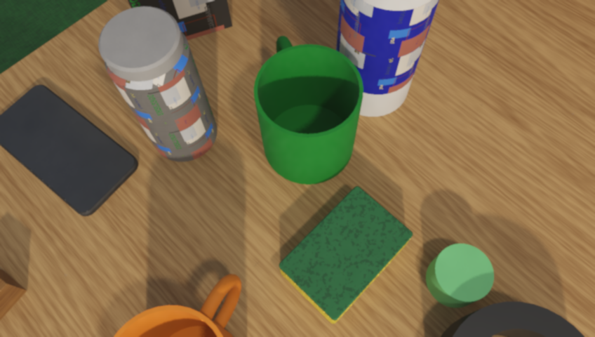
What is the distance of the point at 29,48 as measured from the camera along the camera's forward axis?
1698 millimetres

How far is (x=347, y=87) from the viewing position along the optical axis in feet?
1.395

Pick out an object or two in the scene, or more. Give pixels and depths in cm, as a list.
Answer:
- cylinder (459, 276): 38.7 cm
- mug (308, 107): 48.7 cm

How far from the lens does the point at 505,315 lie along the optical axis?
14.21 inches

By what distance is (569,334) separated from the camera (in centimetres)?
35.5

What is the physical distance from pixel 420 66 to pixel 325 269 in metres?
0.242

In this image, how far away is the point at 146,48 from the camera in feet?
1.119

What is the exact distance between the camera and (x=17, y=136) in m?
0.475

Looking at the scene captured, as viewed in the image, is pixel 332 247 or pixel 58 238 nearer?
pixel 332 247

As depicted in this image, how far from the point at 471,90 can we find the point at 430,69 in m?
0.047

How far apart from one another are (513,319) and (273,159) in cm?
22.8

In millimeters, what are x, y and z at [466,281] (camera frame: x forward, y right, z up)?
(386, 133, -88)

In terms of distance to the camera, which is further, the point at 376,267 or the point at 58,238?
the point at 58,238

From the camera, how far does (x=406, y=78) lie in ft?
1.444

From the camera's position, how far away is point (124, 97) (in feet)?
1.231

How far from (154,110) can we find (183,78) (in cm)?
3.6

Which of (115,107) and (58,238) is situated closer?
(58,238)

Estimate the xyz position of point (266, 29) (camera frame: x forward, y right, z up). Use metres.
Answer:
(0.532, -0.034, 0.150)
